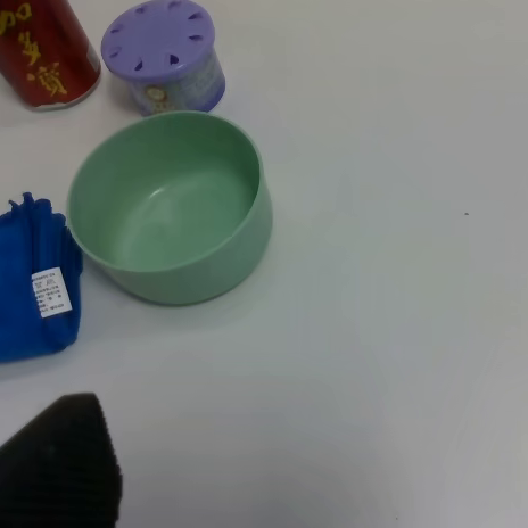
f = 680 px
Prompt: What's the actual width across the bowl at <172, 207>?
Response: 116 mm

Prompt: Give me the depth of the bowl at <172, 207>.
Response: 469 mm

